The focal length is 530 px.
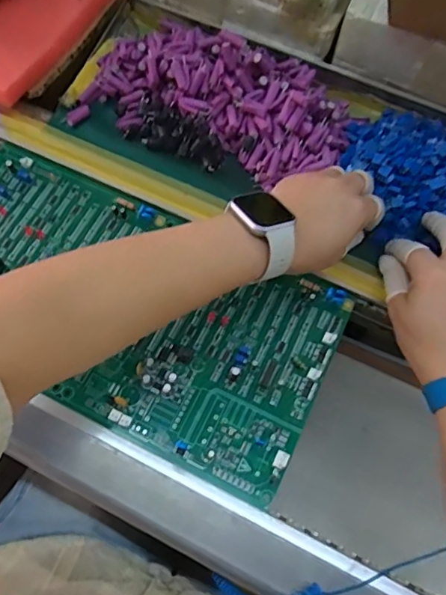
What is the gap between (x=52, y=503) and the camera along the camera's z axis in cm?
52.4

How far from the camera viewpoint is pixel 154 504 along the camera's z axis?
0.374m

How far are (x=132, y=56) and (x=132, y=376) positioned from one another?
11.97 inches

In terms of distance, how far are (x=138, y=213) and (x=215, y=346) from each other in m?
0.139

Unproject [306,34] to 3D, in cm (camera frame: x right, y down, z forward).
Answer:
(8.5, -26.9, 54.5)

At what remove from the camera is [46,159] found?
0.488 metres

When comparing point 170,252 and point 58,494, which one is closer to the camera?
point 170,252

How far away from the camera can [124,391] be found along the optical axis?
41.1 centimetres

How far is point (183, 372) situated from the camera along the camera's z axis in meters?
0.420

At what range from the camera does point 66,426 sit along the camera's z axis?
1.296 feet

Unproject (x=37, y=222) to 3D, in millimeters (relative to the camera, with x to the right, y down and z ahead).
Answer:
(-167, -67, 468)

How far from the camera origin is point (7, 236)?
0.460m

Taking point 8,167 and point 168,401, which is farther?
point 8,167

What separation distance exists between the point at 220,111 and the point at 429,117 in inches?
7.85

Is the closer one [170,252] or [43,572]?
[170,252]

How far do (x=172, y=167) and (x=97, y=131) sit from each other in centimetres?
8.2

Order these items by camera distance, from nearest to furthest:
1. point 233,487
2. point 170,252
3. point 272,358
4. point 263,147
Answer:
1. point 170,252
2. point 233,487
3. point 272,358
4. point 263,147

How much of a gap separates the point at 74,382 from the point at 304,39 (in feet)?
1.355

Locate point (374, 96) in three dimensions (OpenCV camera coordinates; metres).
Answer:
(0.147, -0.197, 0.523)

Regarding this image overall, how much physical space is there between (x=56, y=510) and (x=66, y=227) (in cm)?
27.8

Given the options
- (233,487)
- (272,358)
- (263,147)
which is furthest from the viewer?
(263,147)

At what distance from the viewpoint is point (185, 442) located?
0.399 meters

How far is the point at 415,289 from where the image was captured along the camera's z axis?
39.2 cm
